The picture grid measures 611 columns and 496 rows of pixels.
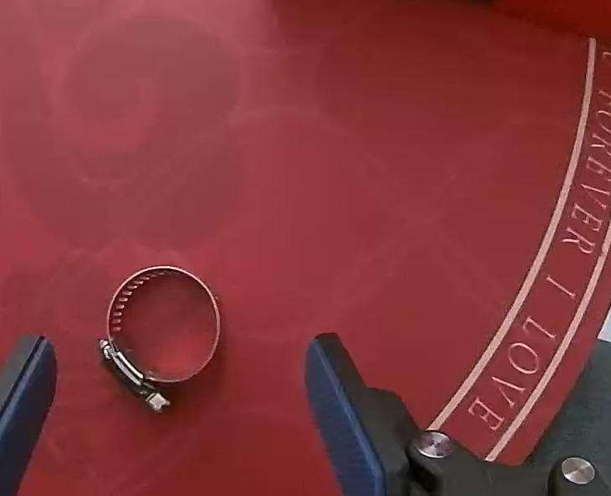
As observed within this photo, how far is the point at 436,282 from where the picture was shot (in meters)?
0.153

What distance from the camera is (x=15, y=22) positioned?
172 mm

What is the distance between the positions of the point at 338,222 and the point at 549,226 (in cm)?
7.1

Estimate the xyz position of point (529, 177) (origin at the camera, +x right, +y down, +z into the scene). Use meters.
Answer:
(0.075, -0.021, 0.158)

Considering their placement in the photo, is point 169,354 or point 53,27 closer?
point 169,354

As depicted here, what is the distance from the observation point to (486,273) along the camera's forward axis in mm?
153

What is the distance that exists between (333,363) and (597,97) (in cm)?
14.0

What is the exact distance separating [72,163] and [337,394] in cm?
12.0

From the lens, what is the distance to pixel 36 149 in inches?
6.36

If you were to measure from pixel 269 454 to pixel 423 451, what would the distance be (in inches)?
2.92

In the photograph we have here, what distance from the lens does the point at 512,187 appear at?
0.158m

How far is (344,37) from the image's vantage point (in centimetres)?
16.7

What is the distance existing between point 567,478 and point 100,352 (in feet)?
0.417

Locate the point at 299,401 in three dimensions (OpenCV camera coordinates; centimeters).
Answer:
(-0.1, 4.5, 14.8)

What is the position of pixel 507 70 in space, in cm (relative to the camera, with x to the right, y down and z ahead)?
(7.4, -5.9, 16.5)

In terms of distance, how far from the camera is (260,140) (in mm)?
161

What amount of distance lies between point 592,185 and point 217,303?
0.132 metres

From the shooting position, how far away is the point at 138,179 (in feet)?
0.522

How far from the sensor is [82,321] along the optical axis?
15.1 cm
